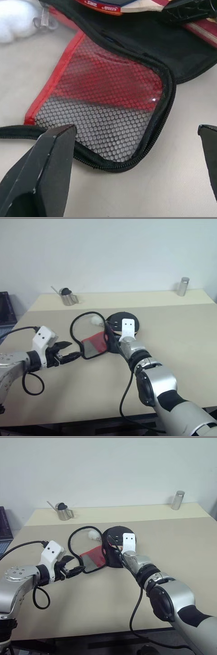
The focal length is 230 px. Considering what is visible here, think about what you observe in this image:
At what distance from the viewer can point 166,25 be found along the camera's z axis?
0.855 ft

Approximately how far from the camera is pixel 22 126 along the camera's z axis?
208 mm

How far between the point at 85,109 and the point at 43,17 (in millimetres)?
141

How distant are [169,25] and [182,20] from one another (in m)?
0.025

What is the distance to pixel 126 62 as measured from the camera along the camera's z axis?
0.732 feet

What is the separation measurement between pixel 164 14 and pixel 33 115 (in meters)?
0.174

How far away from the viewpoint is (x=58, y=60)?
0.258 meters

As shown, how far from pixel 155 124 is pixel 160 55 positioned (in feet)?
0.279

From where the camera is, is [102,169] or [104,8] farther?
[104,8]

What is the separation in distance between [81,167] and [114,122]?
49mm

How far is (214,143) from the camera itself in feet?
0.290

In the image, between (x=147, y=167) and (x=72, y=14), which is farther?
(x=72, y=14)

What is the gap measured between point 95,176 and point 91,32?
0.146 m

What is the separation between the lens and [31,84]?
0.243 metres

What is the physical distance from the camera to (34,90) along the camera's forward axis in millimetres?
238

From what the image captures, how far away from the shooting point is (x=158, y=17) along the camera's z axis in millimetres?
261

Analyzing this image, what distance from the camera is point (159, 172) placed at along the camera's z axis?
0.579 feet

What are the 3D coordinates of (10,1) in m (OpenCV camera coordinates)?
(-0.113, -0.124, 0.269)

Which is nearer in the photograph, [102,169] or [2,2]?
[102,169]

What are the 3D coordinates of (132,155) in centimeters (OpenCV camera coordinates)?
(1.9, 3.8, 18.4)

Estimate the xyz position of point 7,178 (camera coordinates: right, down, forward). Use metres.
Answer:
(-0.028, 0.019, 0.064)
